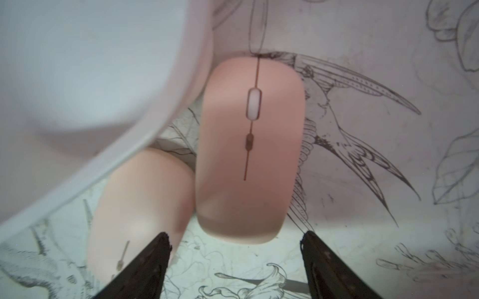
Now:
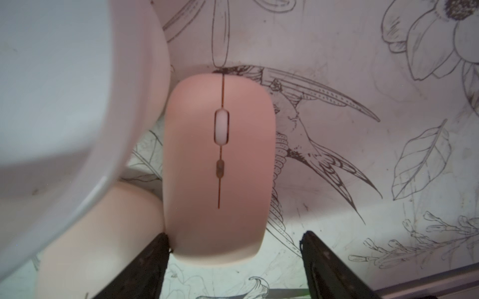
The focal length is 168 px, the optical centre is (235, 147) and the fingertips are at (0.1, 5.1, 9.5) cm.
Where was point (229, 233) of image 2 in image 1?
[252, 206]
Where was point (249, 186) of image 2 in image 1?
[275, 163]
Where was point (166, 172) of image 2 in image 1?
[200, 143]
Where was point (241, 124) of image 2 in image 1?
[271, 105]
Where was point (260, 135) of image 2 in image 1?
[289, 117]
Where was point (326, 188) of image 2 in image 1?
[354, 181]
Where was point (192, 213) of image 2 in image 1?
[220, 183]
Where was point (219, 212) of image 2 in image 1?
[245, 185]
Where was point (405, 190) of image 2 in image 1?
[449, 194]
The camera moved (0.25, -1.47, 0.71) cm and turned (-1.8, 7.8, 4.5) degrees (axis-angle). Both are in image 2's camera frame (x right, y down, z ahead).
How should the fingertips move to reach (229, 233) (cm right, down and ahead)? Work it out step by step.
In image 1: (252, 206)
Lens distortion: small
Corrected for the turn = (252, 206) rotated by (1.8, -7.8, -4.5) degrees = (233, 199)
Disparity in y = 199 - 233 = -34 px
Pixels from centre = 199 - 147 = 52 px
Depth = (focal length * move down - pixels from centre * move ahead) / disparity = (168 * (-1.47) - 52 * 0.71) / (-34) = (-246.96 - 36.92) / (-34) = -283.88 / (-34) = 8.3 cm
Right of the camera ≈ -0.3 cm
Down from the camera ≈ 4.0 cm
From the fingertips = (right, down, depth) - fingertips = (-0.3, 4.0, 8.3) - (0.1, 5.1, 9.5) = (-0.4, -1.1, -1.2) cm
Between the fingers? maybe
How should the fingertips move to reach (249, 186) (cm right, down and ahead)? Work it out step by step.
In image 1: (275, 163)
Lens distortion: small
Corrected for the turn = (275, 163) rotated by (1.8, -7.8, -4.5) degrees = (252, 155)
Disparity in y = 155 - 186 = -31 px
Pixels from centre = 155 - 147 = 8 px
Depth = (focal length * move down - pixels from centre * move ahead) / disparity = (168 * (-1.47) - 8 * 0.71) / (-31) = (-246.96 - 5.68) / (-31) = -252.64 / (-31) = 8.1 cm
Right of the camera = (x - centre x) * depth / focal length = (249 - 235) * 8.1 / 168 = 0.7 cm
Down from the camera = (y - centre y) * depth / focal length = (186 - 147) * 8.1 / 168 = 1.9 cm
From the fingertips = (right, down, depth) - fingertips = (0.7, 1.9, 8.1) - (0.1, 5.1, 9.5) = (0.6, -3.2, -1.4) cm
Between the fingers? no
